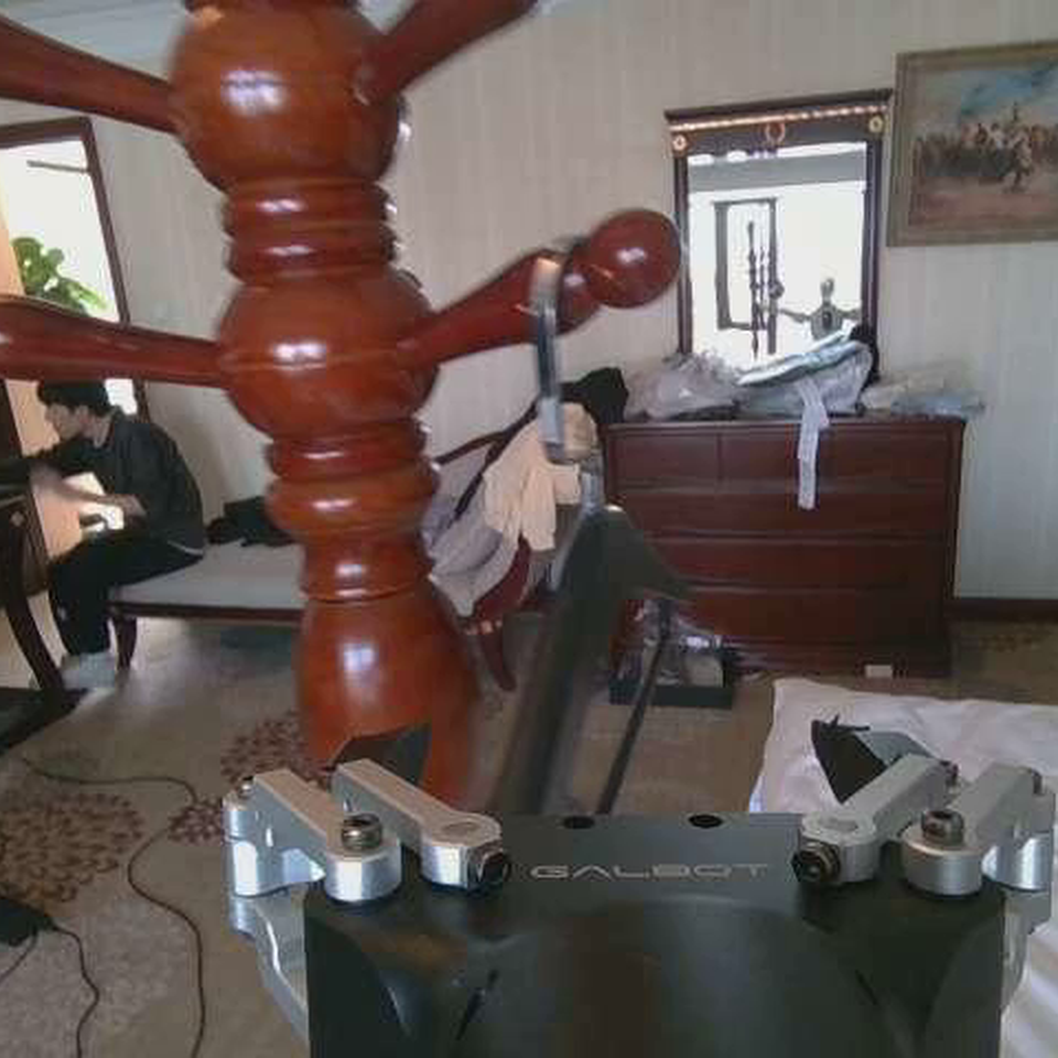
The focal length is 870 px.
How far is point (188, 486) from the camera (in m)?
3.284
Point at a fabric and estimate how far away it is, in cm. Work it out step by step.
Position in the image: (111, 560)
Edges: (57, 628), (152, 536)
Apparent size = sqrt((152 - 57)^2 + (628 - 536)^2) = 132 px
Physical size: about 45.6 cm
Depth = focal length * physical size / apparent size = 870 * 45.6 / 132 = 300.5 cm
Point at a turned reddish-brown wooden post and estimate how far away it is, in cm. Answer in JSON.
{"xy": [281, 100], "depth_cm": 29.9}
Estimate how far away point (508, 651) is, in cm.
337.0
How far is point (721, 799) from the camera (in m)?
2.347
